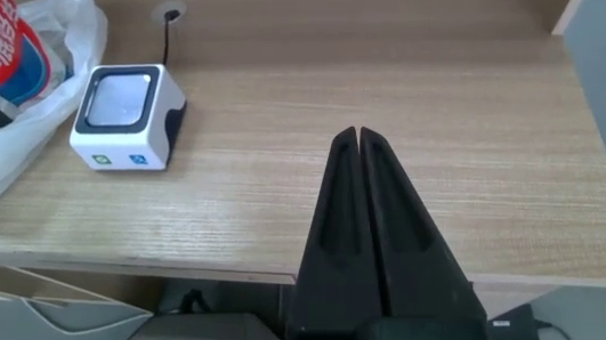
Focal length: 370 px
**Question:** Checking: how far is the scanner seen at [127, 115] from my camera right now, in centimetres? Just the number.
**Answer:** 43

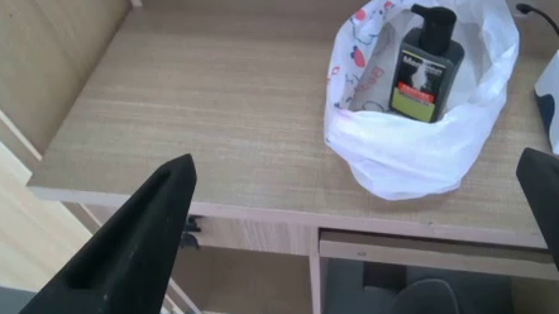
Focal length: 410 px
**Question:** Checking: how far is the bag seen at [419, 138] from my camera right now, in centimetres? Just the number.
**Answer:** 38

